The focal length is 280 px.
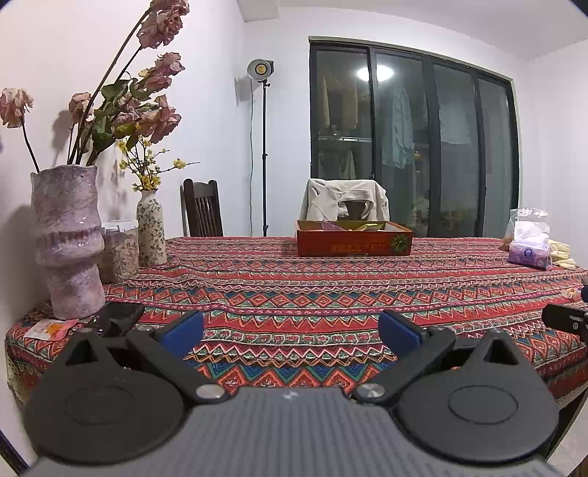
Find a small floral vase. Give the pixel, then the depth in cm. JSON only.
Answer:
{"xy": [151, 231], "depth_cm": 61.6}

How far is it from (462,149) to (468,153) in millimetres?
90

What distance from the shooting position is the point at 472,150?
2.21 meters

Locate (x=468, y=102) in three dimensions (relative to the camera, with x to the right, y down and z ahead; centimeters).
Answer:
(180.0, -146.1, 209.9)

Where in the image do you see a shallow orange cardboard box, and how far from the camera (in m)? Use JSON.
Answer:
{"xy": [354, 242], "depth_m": 0.732}

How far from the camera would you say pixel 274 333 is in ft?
1.14

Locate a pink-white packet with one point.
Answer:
(50, 327)

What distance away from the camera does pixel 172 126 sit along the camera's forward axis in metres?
0.39

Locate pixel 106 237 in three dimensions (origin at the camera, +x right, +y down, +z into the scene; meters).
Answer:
(-0.385, -0.016, 0.475)

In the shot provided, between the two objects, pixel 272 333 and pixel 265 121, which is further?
pixel 265 121

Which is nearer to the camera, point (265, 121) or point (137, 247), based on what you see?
point (137, 247)

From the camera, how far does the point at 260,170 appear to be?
2.10 m

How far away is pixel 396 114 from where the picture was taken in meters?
2.20

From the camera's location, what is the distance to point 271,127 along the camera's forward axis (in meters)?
2.10

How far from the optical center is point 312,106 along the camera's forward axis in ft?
7.25

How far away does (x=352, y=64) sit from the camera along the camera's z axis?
2.11 metres

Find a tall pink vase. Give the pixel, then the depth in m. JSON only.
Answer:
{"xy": [68, 242], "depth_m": 0.305}

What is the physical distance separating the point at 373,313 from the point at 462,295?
0.20 meters

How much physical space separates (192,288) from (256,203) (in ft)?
5.64

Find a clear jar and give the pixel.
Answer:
(119, 250)

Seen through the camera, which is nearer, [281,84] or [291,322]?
[291,322]

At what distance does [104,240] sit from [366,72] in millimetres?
2536
